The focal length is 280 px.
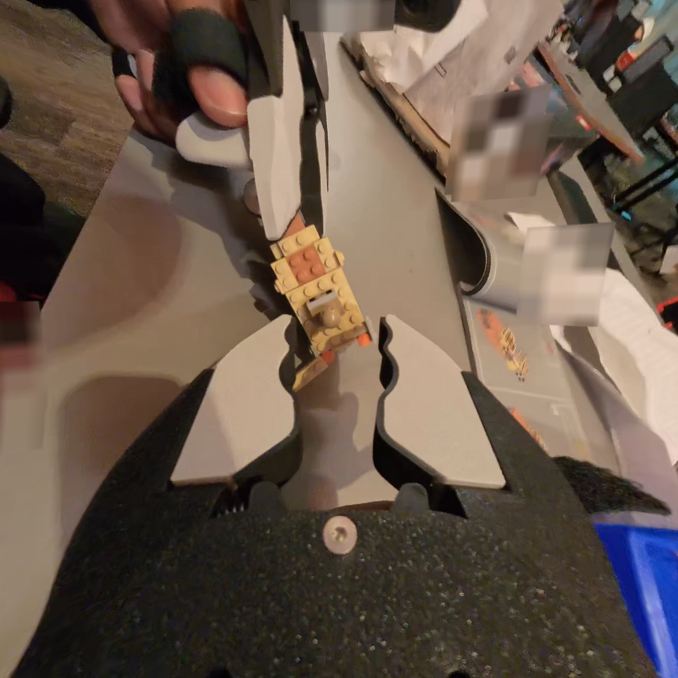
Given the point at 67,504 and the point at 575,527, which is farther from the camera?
the point at 67,504

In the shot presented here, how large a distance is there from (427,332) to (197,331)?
6.71 inches

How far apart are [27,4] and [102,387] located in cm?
209.5

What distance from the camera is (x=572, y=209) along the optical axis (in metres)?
0.50

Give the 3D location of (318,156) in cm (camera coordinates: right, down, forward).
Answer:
(-1.3, -11.5, 17.9)

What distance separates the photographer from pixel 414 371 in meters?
0.09

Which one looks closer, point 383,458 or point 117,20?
point 383,458

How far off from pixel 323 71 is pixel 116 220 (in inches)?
6.21

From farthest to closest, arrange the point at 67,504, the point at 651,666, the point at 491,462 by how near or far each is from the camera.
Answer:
1. the point at 67,504
2. the point at 491,462
3. the point at 651,666

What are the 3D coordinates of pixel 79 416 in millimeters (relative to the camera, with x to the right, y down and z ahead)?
(-113, 34, 124)

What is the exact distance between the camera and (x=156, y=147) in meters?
0.19

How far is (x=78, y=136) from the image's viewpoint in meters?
1.04

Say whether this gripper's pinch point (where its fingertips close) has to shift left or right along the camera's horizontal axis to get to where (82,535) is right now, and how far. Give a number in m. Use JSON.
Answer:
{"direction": "left", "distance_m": 0.047}

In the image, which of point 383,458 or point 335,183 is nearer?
point 383,458

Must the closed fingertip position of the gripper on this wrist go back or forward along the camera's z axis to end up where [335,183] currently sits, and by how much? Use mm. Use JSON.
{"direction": "forward", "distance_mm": 116}

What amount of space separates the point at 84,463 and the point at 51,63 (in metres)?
1.81

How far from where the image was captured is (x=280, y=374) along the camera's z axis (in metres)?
0.09

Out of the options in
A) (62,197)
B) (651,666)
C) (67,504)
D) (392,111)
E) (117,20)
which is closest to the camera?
(651,666)

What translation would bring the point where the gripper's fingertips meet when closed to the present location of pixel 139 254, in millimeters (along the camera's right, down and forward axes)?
(-114, -39, 18)

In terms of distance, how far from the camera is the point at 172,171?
192 mm

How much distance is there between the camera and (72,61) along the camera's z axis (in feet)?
3.79

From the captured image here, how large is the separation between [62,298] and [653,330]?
0.54m

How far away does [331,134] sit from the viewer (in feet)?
0.94

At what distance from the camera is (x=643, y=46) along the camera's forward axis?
3.99 meters

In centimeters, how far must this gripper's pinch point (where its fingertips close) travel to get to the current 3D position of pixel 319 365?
2.8

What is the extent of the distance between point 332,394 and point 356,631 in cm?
13.9

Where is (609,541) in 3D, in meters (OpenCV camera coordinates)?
(0.165, 0.124, 0.174)
